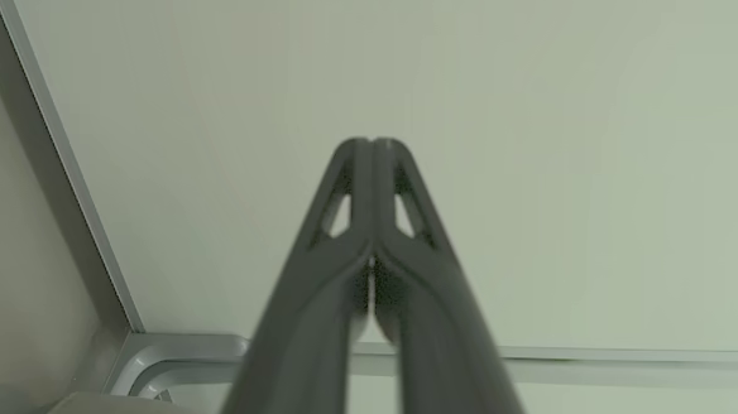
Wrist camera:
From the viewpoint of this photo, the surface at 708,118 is 0.621 m away.
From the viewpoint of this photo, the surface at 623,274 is 0.779 m away.
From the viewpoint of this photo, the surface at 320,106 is 0.663 m away.
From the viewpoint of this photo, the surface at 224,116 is 0.681 m away.
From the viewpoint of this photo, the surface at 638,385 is 0.875 m away.
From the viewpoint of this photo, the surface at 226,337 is 0.929 m away.
